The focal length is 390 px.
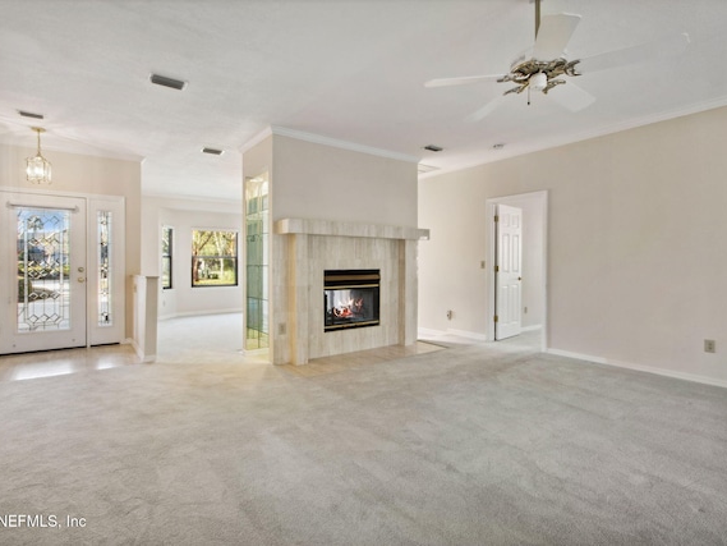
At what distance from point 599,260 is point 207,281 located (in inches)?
319

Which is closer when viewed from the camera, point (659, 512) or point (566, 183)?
point (659, 512)

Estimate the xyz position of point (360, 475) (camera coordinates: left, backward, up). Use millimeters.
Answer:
(17, -2186, -1133)

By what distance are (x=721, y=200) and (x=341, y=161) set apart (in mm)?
4007

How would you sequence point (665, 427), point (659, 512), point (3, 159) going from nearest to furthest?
point (659, 512) < point (665, 427) < point (3, 159)

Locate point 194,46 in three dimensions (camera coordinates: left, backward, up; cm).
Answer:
(119, -271, 159)

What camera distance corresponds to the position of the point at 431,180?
6884 millimetres

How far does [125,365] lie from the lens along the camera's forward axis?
444 cm

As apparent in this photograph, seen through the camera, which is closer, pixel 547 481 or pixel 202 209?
pixel 547 481

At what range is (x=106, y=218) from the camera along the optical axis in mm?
5435

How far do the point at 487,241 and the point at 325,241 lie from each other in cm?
263

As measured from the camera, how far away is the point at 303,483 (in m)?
2.09

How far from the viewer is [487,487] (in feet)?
6.82

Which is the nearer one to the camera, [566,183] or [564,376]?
[564,376]

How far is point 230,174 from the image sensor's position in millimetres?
6754

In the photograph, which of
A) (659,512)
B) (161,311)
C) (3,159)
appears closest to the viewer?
(659,512)

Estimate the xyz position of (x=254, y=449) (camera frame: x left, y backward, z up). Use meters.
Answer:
(0.70, -2.47, -1.13)

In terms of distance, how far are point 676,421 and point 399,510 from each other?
8.09ft

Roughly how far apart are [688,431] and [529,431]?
1132 millimetres

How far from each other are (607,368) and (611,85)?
2941mm

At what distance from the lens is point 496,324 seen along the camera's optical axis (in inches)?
240

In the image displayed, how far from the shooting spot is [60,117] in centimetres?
402

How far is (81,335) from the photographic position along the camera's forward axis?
524 cm
